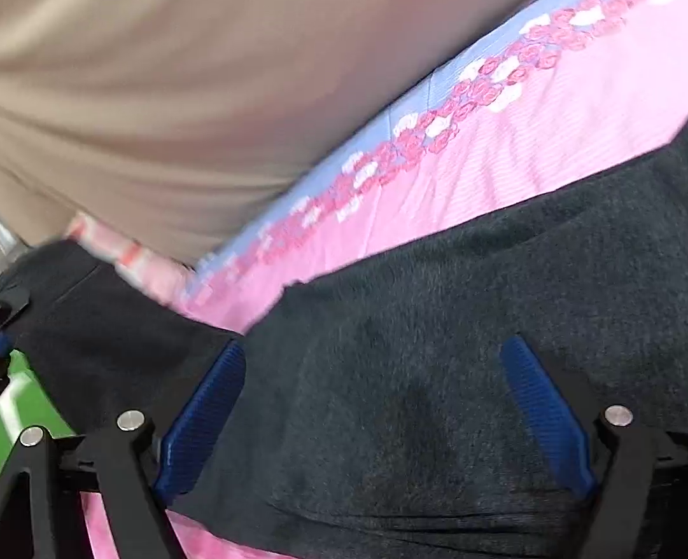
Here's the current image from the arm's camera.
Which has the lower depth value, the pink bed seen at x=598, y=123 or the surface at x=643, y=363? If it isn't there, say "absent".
surface at x=643, y=363
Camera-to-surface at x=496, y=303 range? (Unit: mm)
167
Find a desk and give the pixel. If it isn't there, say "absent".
absent
